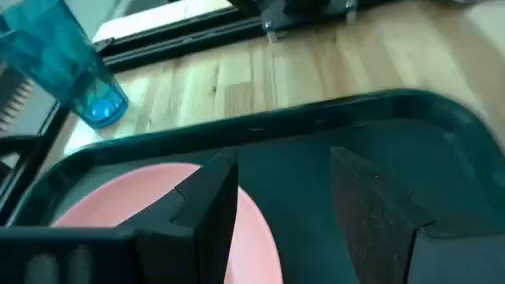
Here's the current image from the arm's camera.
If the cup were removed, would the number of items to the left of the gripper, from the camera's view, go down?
yes
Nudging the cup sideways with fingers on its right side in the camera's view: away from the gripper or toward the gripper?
away from the gripper
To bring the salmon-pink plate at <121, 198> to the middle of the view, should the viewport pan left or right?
left
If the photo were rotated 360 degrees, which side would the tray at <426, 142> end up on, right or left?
right
